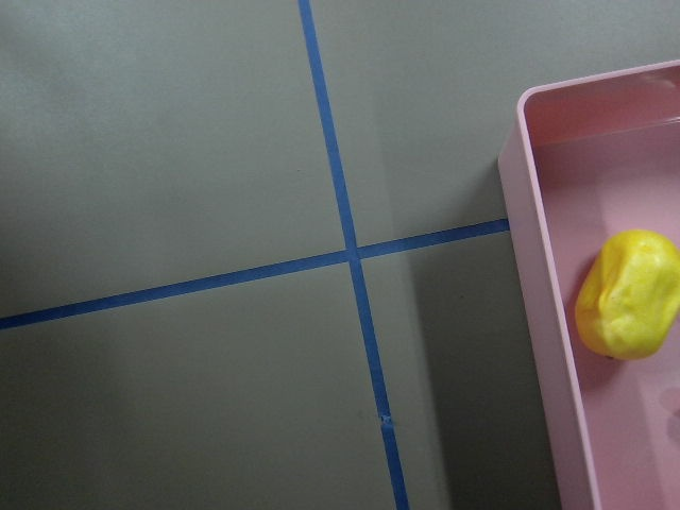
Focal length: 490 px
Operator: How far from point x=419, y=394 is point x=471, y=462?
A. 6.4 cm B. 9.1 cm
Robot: A.
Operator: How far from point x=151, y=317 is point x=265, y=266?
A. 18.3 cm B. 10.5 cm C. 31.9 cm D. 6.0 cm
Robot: B.
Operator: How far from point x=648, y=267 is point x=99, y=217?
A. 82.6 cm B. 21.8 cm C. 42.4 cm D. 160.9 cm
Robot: C.
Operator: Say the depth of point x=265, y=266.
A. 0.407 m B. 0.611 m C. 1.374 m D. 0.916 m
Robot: A.
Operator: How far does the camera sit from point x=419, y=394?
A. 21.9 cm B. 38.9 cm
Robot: B.
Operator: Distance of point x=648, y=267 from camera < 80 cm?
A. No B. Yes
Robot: B.
